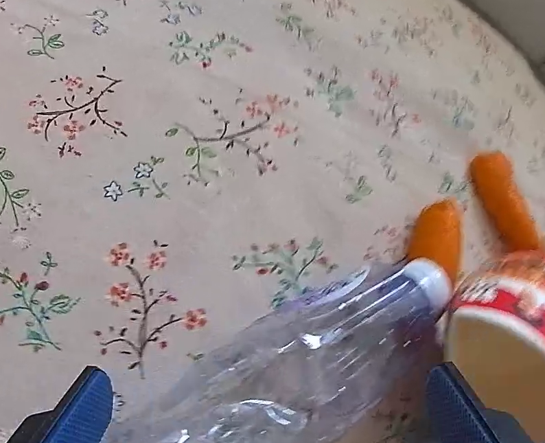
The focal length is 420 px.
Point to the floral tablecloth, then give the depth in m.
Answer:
(86, 92), 0.201 m

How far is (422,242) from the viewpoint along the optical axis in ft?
0.780

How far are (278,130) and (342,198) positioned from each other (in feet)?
0.178

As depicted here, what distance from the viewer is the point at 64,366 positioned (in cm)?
15.8

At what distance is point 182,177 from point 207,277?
0.169ft

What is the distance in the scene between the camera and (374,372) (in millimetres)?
212

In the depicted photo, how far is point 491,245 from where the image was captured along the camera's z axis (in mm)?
287

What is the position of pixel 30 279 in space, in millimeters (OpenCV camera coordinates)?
(-107, 24, 163)

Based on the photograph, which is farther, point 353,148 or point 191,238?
point 353,148

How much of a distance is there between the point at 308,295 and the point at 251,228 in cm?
4.5

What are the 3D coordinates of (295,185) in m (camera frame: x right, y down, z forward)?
(0.013, -0.020, 0.232)

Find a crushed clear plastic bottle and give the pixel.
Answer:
(278, 408)

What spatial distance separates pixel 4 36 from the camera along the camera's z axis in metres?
0.191

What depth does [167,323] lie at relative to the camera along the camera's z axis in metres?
0.182

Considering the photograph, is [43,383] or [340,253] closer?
[43,383]

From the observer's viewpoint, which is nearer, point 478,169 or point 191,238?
point 191,238

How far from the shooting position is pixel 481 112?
0.338 m

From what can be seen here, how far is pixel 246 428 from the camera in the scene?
180mm

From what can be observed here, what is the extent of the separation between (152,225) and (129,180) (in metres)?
0.026

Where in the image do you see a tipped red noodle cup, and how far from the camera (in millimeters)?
(532, 339), 140 millimeters
